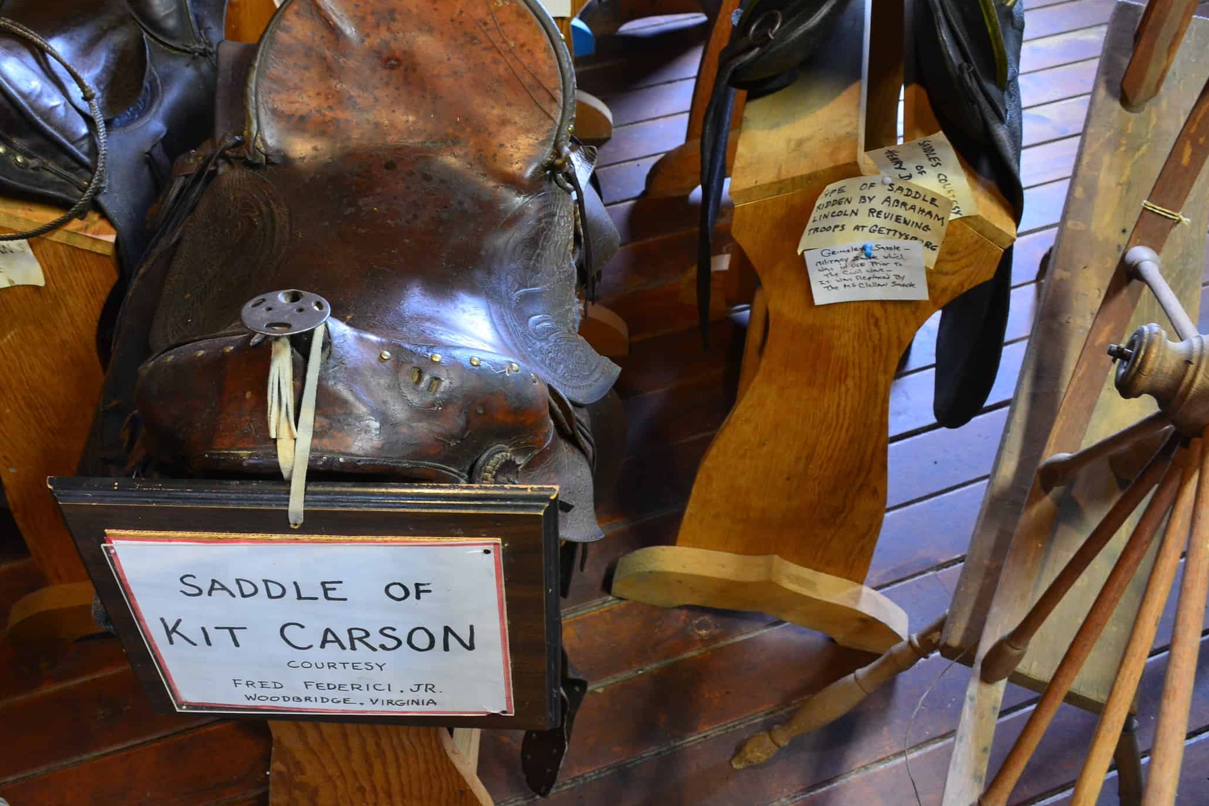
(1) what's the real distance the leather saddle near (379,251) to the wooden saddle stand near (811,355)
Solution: Just about 48.3cm.
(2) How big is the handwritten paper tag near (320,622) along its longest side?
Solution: 26.8cm end to end.
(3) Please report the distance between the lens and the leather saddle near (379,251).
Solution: Roughly 112.7cm from the viewpoint.
